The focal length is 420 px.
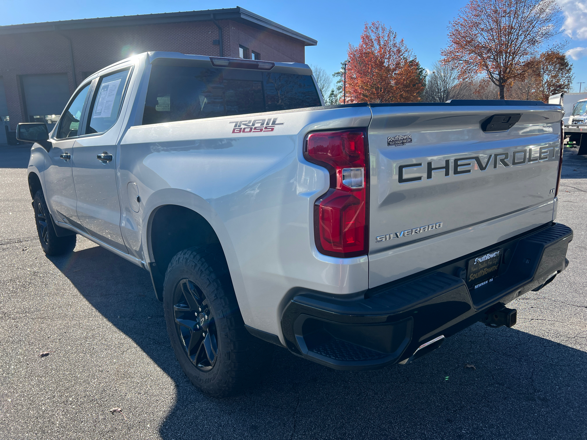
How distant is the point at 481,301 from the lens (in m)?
2.15

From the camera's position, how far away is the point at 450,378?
104 inches

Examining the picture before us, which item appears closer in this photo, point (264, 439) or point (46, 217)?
point (264, 439)

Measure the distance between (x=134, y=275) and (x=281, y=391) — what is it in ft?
9.00

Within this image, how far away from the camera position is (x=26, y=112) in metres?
26.0

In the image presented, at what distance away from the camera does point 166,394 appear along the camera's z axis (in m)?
2.55

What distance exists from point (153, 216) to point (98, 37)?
25944 millimetres

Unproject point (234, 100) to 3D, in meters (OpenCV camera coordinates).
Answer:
(-0.49, -1.01, 3.54)

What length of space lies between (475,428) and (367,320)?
1095 mm

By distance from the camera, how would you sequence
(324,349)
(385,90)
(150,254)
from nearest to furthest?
(324,349) → (150,254) → (385,90)

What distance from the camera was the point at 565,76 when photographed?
40.7 m

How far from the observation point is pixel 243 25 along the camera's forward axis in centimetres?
2331

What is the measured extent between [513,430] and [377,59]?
38.2 meters

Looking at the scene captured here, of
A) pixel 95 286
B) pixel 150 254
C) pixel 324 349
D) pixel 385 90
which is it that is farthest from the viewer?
pixel 385 90

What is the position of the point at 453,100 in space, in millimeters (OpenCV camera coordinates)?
(786, -588, 2070)

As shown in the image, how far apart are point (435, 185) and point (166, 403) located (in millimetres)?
1927

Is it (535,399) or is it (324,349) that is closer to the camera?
(324,349)

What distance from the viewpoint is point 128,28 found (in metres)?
23.6

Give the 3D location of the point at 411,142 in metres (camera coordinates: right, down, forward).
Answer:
(0.50, -0.33, 1.79)

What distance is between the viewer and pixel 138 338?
323cm

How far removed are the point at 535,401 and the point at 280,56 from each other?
28.8m

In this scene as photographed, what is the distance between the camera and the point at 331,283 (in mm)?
1693

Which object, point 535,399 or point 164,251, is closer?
point 535,399
